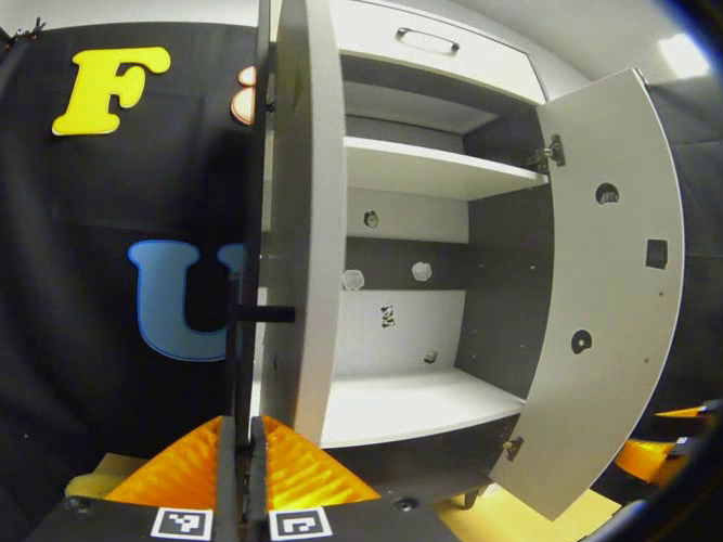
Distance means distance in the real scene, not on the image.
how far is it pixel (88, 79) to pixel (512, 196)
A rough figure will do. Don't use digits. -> one hundred three centimetres
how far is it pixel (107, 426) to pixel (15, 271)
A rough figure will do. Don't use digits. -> fifty-one centimetres
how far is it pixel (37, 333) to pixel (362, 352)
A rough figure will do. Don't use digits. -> seventy-seven centimetres
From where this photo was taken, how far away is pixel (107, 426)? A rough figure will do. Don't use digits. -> sixty-three centimetres
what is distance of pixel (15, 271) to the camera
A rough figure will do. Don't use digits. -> forty-eight centimetres
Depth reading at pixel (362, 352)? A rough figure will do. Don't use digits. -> seventy-six centimetres
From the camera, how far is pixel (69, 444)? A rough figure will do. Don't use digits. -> fifty-seven centimetres
